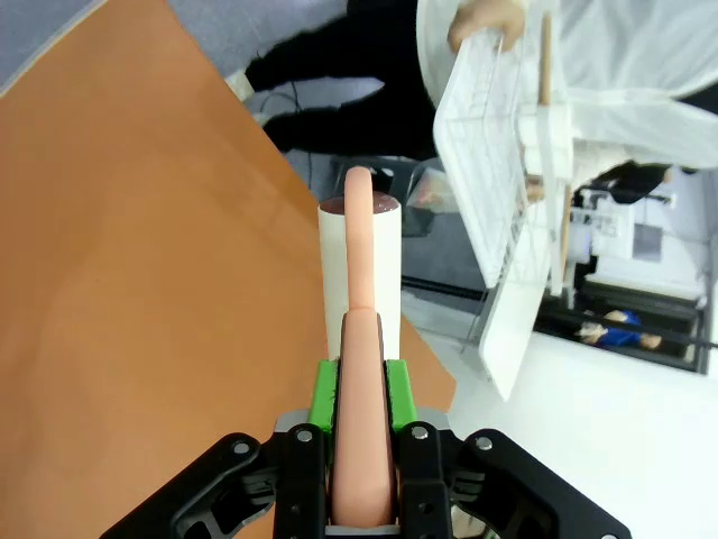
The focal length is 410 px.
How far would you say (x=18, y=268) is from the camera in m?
0.267

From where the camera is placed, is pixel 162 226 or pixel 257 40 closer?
pixel 162 226

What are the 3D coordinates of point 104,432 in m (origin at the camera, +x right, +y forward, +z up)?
(-0.268, 0.350, -0.166)

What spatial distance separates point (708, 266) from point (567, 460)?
163.86 inches

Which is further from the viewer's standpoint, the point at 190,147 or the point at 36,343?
the point at 190,147

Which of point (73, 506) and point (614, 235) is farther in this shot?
point (614, 235)

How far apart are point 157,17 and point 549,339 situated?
72.04 inches

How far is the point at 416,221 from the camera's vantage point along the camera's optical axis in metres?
1.789

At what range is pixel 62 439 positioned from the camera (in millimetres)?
309

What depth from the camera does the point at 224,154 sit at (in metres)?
0.431

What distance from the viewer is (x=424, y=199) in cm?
164.4

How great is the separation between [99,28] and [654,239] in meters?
5.028

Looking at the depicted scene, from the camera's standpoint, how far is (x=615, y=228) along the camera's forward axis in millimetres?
2872

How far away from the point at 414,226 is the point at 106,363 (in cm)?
155.4

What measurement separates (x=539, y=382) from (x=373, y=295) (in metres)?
1.710

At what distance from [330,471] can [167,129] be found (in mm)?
384

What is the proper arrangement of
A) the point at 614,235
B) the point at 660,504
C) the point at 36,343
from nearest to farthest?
the point at 36,343 → the point at 660,504 → the point at 614,235

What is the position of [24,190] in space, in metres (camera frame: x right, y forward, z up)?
(-0.289, 0.262, 0.074)

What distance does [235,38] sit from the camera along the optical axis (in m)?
1.188

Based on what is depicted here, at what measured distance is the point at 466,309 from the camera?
2058 millimetres

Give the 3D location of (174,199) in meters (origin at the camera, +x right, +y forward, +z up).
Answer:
(-0.192, 0.391, 0.080)

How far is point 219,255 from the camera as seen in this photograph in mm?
448

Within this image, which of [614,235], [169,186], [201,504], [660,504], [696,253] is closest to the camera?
[201,504]
